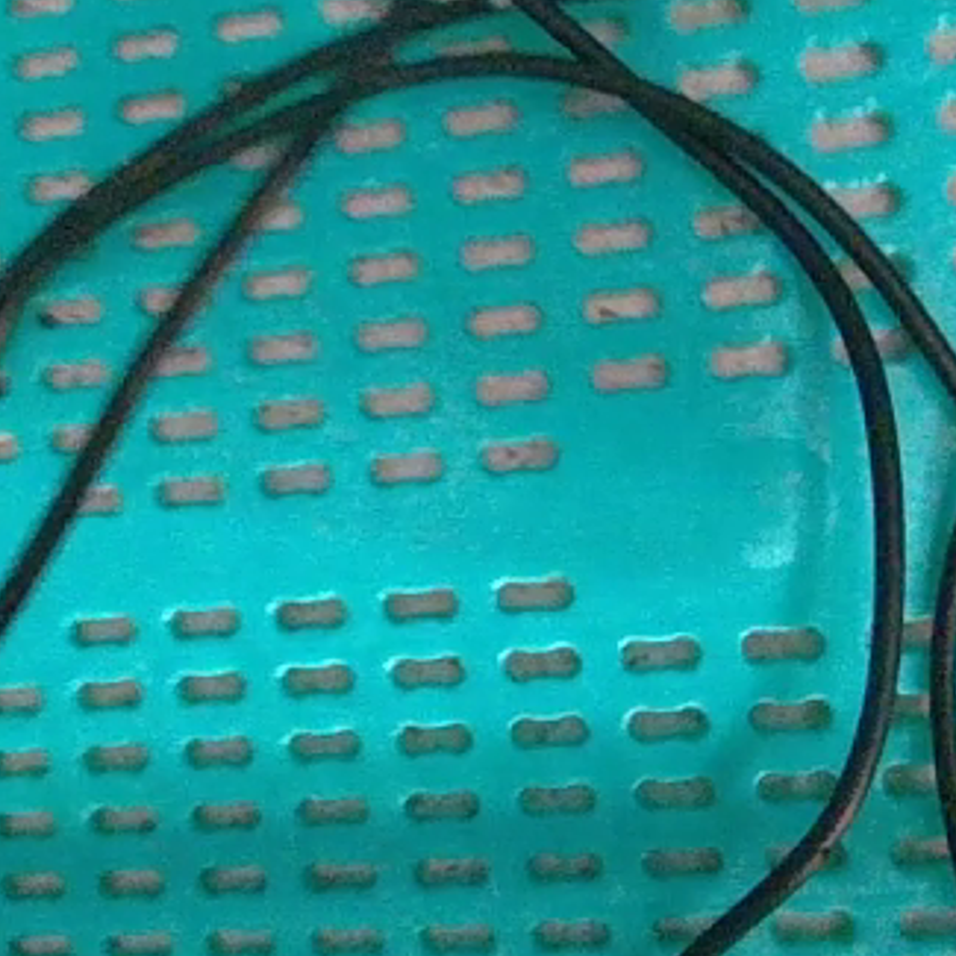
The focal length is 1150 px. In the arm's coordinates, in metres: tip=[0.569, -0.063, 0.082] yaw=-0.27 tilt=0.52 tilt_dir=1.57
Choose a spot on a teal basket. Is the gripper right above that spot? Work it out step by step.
Teal basket: at (436, 657)
Where the gripper would land: (469, 695)
Gap right in the picture ≈ -0.004 m
Gap up in the picture ≈ 0.005 m
Picture right, in the arm's axes = (cos(yaw), sin(yaw)) = (cos(-0.27), sin(-0.27)) = (0.964, -0.267)
Picture up, in the arm's axes = (-sin(yaw), cos(yaw)) = (0.267, 0.964)
Move = gap right × picture right + gap up × picture up = -0.004 × (0.964, -0.267) + 0.005 × (0.267, 0.964) = (-0.003, 0.006) m
Target = tip + move = (0.569, -0.063) + (-0.003, 0.006) = (0.566, -0.057) m
Length of the move = √((-0.003)² + 0.006²) = 0.007 m
Lined up (within 0.02 m)? 0.007 < 0.02, so yes
